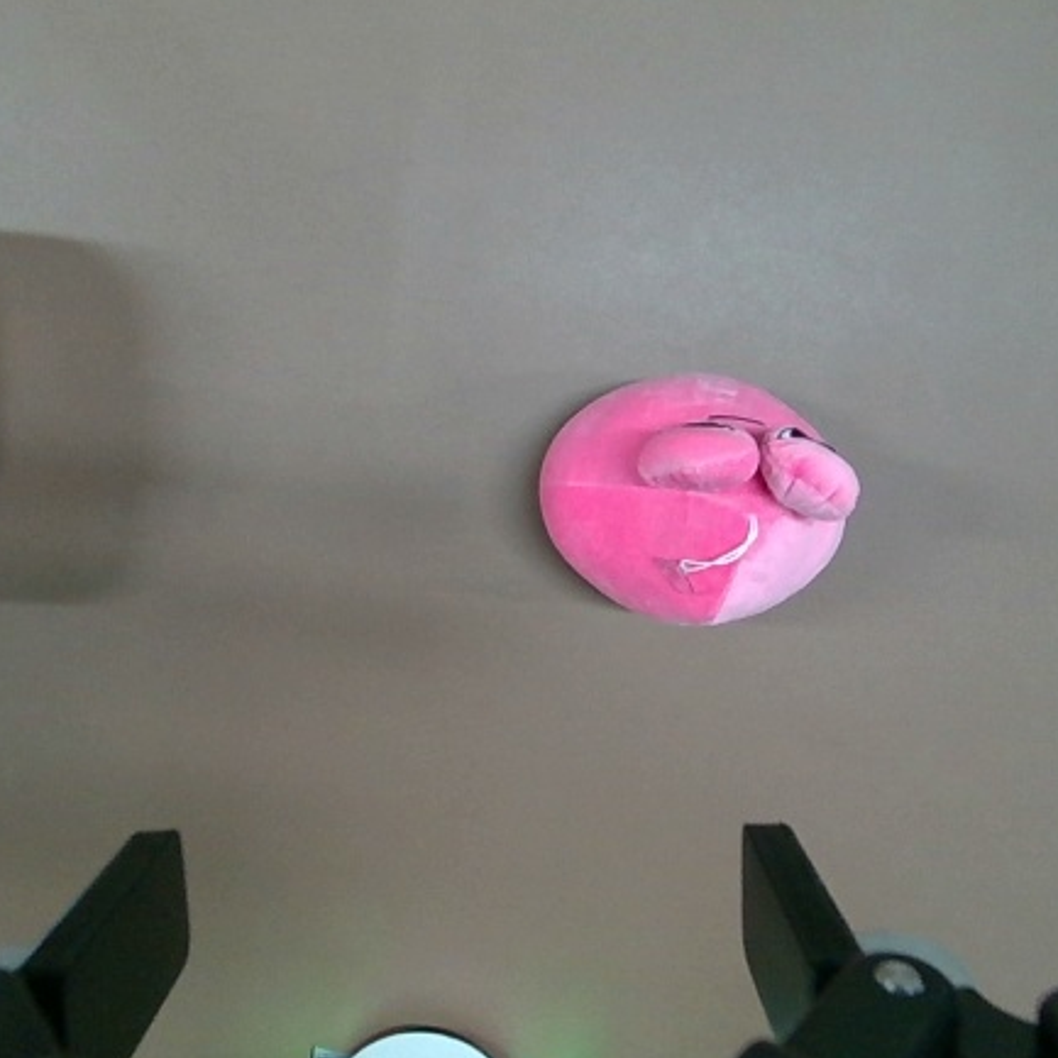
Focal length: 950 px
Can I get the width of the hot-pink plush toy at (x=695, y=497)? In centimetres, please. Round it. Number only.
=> 16
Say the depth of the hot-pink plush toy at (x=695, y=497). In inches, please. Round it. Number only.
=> 20
